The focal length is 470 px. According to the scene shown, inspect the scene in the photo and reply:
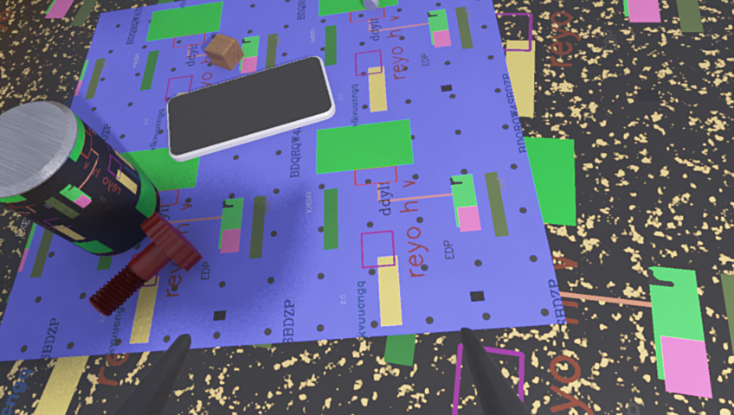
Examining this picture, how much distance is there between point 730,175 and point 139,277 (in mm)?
431

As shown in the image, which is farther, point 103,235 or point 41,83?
point 41,83

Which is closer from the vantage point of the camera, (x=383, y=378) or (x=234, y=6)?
(x=383, y=378)

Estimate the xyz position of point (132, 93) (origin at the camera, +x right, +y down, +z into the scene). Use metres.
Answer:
(-0.230, -0.112, 0.460)

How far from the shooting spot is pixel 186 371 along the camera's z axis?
0.330 m

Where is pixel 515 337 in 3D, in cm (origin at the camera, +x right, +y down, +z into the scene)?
(9.8, 8.6, 30.9)

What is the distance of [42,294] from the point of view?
37.2cm

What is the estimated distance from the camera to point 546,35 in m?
0.420

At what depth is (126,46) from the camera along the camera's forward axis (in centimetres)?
49.3

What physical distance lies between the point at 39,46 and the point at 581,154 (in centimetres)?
56.6

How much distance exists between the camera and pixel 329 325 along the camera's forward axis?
32.8cm

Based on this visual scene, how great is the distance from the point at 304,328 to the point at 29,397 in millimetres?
206

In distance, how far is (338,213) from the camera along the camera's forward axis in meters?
0.367

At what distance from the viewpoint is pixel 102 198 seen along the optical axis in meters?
0.326

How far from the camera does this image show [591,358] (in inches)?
11.67

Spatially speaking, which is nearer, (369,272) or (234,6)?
(369,272)

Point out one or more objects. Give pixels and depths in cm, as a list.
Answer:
- can (72, 180): 30.0 cm
- bolt (146, 264): 33.5 cm
- phone (248, 108): 41.9 cm
- block (224, 52): 43.6 cm

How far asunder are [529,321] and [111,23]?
0.518 meters
